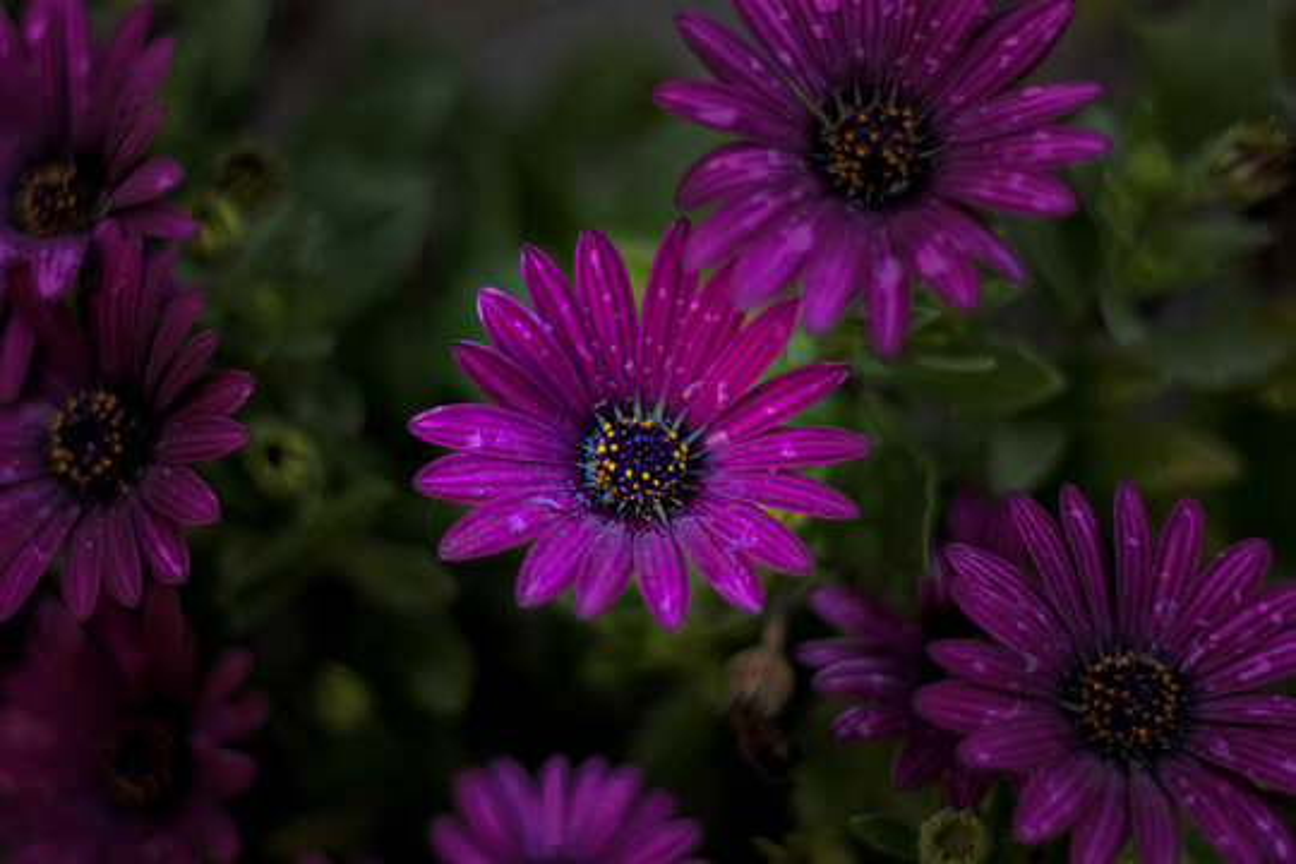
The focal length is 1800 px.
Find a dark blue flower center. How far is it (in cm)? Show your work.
Pixel: (1126, 706)
Opposite edges: (1069, 680), (1177, 728)
Size in pixels = sqrt((1177 - 1069)^2 + (728 - 680)^2) = 118 px
Physical size: about 1.5 cm
Distance from the camera = focal length * physical size / size in pixels = 1800 * 1.5 / 118 = 22.9 cm
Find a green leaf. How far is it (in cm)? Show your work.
Pixel: (980, 380)
Opposite edges: (884, 375), (1064, 382)
Size in pixels = sqrt((1064 - 884)^2 + (382 - 375)^2) = 180 px
Physical size: about 2.5 cm
Distance from the camera = focal length * physical size / size in pixels = 1800 * 2.5 / 180 = 25.0 cm
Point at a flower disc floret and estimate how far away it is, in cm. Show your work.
Pixel: (97, 445)
Opposite edges: (87, 392), (106, 498)
Size in pixels = sqrt((106 - 87)^2 + (498 - 392)^2) = 108 px
Physical size: about 1.4 cm
Distance from the camera = focal length * physical size / size in pixels = 1800 * 1.4 / 108 = 23.3 cm
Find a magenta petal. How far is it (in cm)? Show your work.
Pixel: (608, 308)
Opposite edges: (591, 229), (627, 394)
Size in pixels = sqrt((627 - 591)^2 + (394 - 229)^2) = 169 px
Physical size: about 2.2 cm
Distance from the camera = focal length * physical size / size in pixels = 1800 * 2.2 / 169 = 23.4 cm
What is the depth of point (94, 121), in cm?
24.1
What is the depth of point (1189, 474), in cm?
27.7
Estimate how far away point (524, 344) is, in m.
0.231
